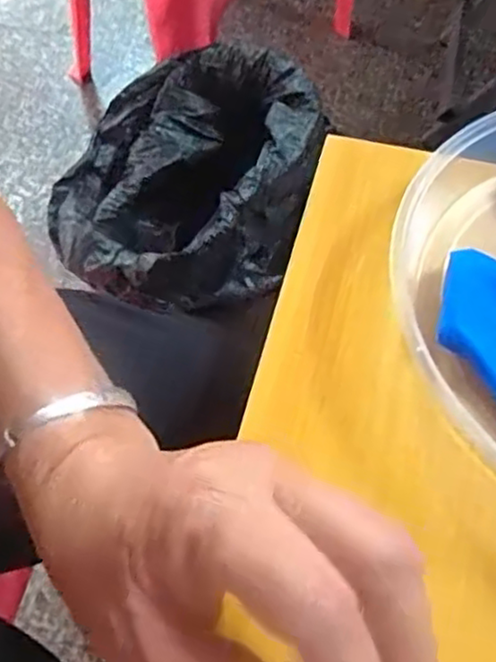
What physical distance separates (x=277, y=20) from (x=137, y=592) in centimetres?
130.3

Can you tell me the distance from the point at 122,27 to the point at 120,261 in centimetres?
78.8

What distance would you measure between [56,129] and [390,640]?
107.1 cm

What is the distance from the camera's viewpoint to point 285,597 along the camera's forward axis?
0.182m

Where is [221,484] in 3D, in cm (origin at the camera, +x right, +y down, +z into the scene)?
(-0.7, 3.9, 19.6)

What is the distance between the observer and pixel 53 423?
0.250 metres

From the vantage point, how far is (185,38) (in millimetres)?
886

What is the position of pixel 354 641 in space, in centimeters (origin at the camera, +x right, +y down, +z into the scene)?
(2.6, 7.2, 17.9)

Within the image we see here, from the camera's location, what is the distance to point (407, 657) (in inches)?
7.51

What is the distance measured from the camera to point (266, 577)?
18.3 cm

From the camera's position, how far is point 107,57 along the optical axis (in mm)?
1244

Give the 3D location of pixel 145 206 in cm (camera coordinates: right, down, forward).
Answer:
(-11.1, -13.9, 74.2)

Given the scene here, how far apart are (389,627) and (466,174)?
10.35 inches

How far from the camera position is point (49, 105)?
114.6 cm

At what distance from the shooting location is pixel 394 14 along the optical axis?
124.4 cm

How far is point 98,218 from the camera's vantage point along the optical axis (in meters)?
0.714
